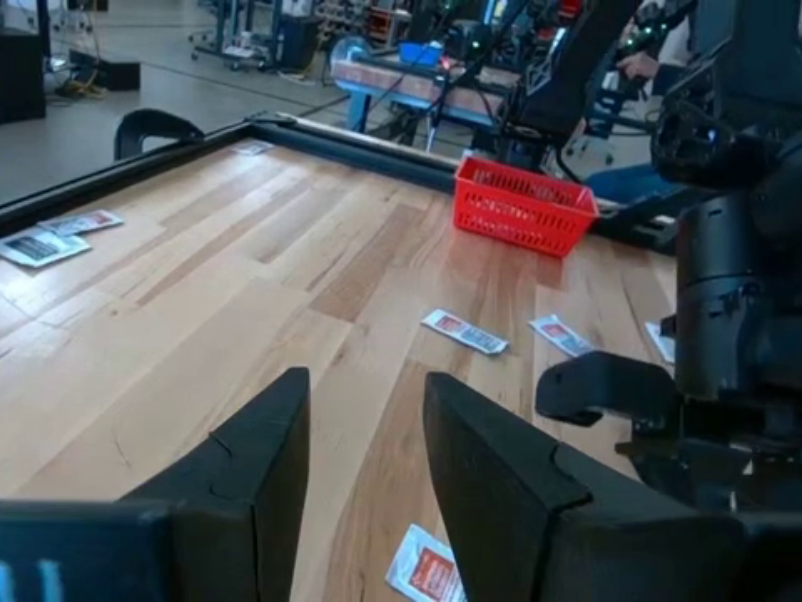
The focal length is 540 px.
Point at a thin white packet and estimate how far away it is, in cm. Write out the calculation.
Location: (441, 320)
Endpoints: (429, 315), (502, 351)
Size in the image = √((502 − 429)² + (351 − 315)²) = 81 px
Physical size ≈ 6.3 cm
Distance = focal length × physical size / size in the image = 540 × 6.3 / 81 = 42.0 cm
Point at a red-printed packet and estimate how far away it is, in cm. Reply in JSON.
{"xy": [421, 574], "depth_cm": 23.9}
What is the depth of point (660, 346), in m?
0.458
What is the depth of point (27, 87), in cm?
293.4
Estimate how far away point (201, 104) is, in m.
3.349
